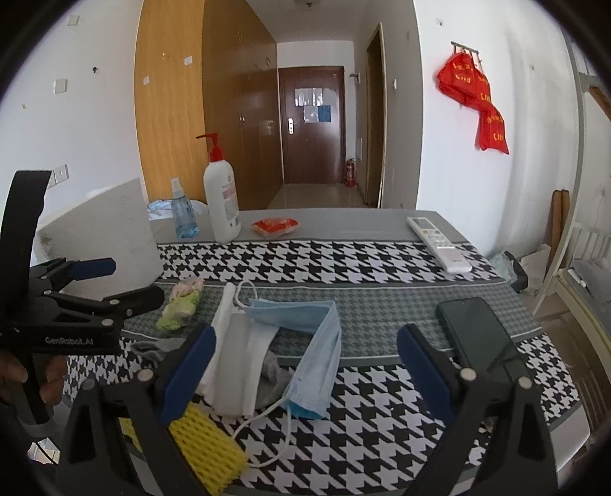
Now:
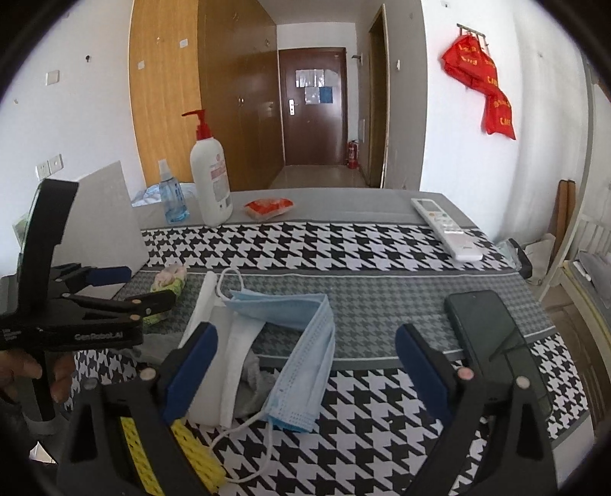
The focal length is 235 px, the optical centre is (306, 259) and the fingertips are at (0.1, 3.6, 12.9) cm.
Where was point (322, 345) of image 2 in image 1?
[330, 345]
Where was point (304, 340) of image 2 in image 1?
[315, 341]
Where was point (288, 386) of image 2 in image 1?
[304, 378]
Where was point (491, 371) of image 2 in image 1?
[483, 368]
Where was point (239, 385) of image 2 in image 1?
[260, 380]
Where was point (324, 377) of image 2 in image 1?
[333, 372]
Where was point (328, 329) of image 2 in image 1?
[336, 331]
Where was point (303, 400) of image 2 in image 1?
[316, 391]
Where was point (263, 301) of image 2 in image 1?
[278, 308]
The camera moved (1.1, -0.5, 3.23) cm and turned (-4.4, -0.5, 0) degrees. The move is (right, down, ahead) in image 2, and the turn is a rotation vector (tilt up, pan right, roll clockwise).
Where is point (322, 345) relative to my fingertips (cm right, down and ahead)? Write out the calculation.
Same point in image 1: (330, 345)
Lens distortion: small
Without the rotation = (330, 345) rotated by (4.4, 0.5, 0) degrees = (331, 325)
Disparity in y = 325 - 345 = -20 px
Pixels from centre = 325 - 259 = 66 px
Depth = (focal length * move down - pixels from centre * move ahead) / disparity = (235 * (-0.5) - 66 * 3.23) / (-20) = (-117.5 - 213.18) / (-20) = -330.68 / (-20) = 16.5 cm
Right of the camera: about 1.2 cm
Down from the camera: about 6.4 cm
From the fingertips = (right, down, depth) - fingertips = (1.2, 6.4, 16.5) - (0.1, 3.6, 12.9) = (1.1, 2.8, 3.6) cm
Between the fingers? no
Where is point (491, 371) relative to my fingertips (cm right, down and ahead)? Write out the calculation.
Same point in image 1: (483, 368)
Lens distortion: too large to triangulate
Depth: about 12.9 cm
Right of the camera: about 15.1 cm
Down from the camera: about 9.1 cm
From the fingertips = (right, down, depth) - fingertips = (15.1, 9.1, 12.9) - (0.1, 3.6, 12.9) = (15.0, 5.5, 0.0) cm
Between the fingers? no
